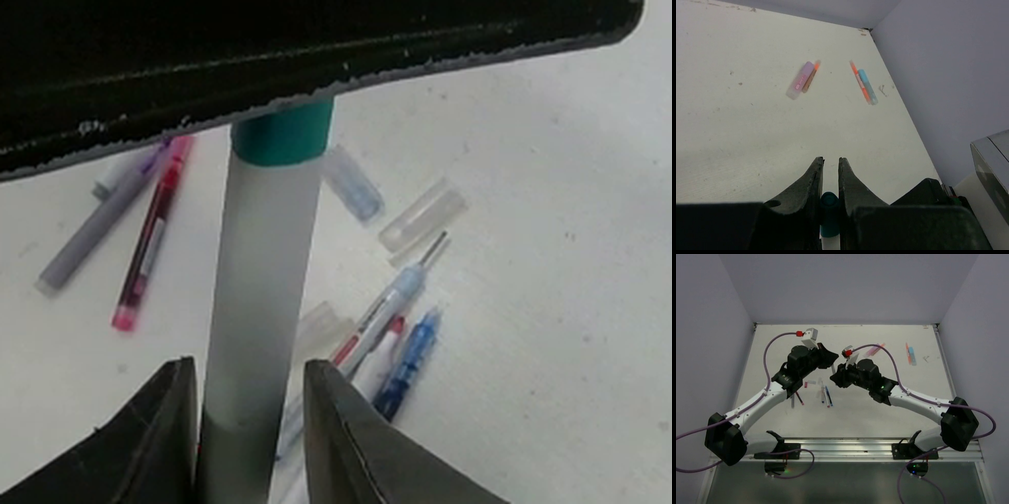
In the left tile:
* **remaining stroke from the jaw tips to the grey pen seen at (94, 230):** 19 cm
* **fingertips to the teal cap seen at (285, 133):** 6 cm
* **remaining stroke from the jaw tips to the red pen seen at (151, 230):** 18 cm
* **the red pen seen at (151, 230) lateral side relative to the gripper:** left
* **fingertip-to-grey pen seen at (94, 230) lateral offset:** left by 8 cm
